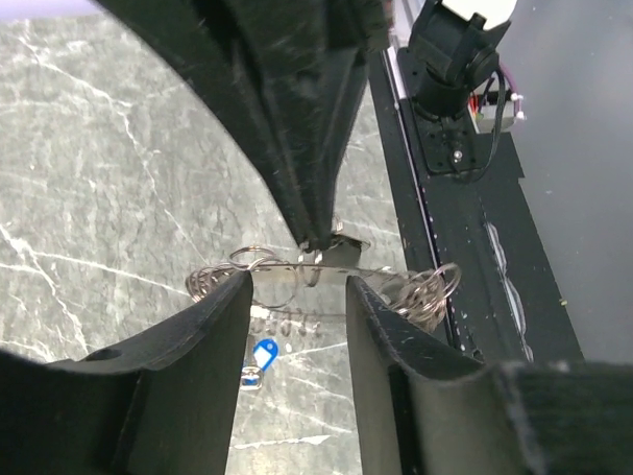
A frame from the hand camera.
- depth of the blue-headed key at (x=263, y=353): 407 mm
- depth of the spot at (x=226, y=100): 117 mm
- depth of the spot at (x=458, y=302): 425 mm
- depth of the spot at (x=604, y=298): 423 mm
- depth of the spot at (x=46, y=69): 558 mm
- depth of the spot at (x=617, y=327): 412 mm
